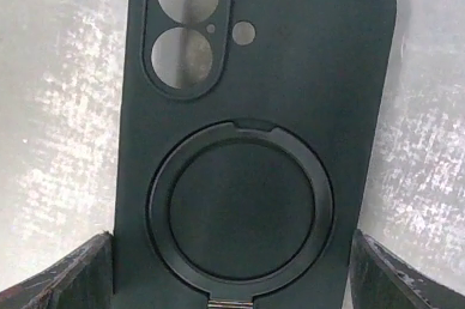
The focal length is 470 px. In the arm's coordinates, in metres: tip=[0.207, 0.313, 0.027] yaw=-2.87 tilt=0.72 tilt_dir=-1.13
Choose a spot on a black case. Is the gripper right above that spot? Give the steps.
Black case: at (260, 46)
Going straight down, the gripper lands at: (236, 244)
Gap right in the image ≈ 0.006 m
Gap up in the image ≈ 0.060 m
Image right, in the arm's axes = (cos(yaw), sin(yaw)) = (cos(-2.87), sin(-2.87)) = (-0.963, -0.268)
Image up, in the arm's axes = (-sin(yaw), cos(yaw)) = (0.268, -0.963)
Move = gap right × image right + gap up × image up = 0.006 × (-0.963, -0.268) + 0.060 × (0.268, -0.963) = (0.010, -0.059) m
Goal = tip + move = (0.207, 0.313) + (0.010, -0.059) = (0.217, 0.254) m
Distance to move = √(0.010² + (-0.059)²) = 0.060 m
Lined up (within 0.02 m)? 0.060 ≥ 0.02, so no
